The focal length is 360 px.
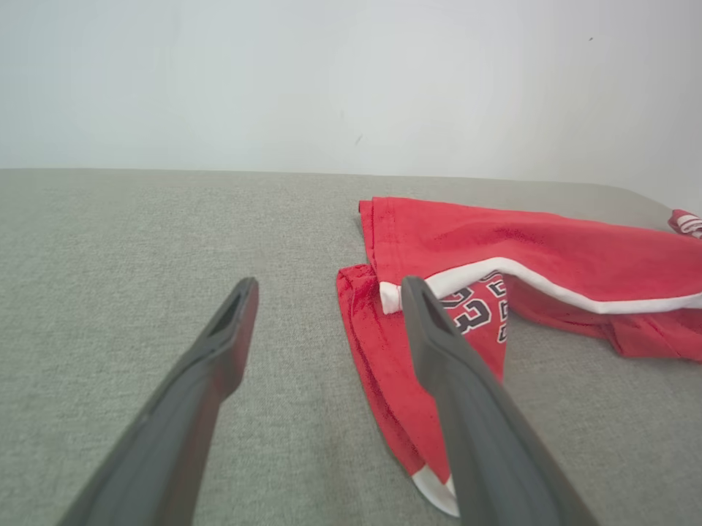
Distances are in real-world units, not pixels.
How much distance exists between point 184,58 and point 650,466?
642 mm

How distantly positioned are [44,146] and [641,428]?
0.734 m

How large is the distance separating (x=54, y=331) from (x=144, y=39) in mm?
467

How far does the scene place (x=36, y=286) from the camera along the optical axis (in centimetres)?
19.7

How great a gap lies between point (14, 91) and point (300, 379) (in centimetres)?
58.6

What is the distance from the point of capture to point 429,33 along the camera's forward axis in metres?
0.565

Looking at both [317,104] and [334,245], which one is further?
[317,104]

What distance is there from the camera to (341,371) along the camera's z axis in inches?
7.51

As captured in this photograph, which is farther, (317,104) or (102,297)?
(317,104)

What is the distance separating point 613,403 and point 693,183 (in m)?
0.990

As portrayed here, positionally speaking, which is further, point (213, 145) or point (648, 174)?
point (648, 174)

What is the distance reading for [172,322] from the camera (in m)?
0.194

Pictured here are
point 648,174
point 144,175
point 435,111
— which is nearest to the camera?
point 144,175

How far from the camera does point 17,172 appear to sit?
1.079 ft

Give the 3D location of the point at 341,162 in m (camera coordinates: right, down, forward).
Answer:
(-0.017, -0.179, 0.637)

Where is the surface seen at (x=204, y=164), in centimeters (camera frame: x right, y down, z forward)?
(-24.2, -16.3, 57.3)

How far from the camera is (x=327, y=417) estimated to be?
0.556 ft

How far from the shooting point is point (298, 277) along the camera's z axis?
244 millimetres

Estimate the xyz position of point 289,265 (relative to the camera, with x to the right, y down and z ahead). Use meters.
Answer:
(-0.044, 0.002, 0.253)

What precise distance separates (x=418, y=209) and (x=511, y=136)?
0.510 metres

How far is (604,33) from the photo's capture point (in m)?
0.630

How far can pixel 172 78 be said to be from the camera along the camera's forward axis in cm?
49.9

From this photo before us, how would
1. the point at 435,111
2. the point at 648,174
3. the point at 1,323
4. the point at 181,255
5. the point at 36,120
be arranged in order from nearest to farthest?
the point at 1,323 < the point at 181,255 < the point at 36,120 < the point at 435,111 < the point at 648,174
